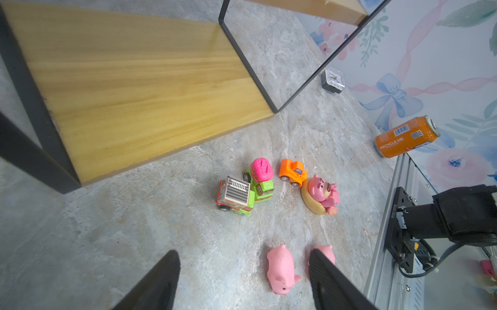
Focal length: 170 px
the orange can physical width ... 0.063m
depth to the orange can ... 0.428m
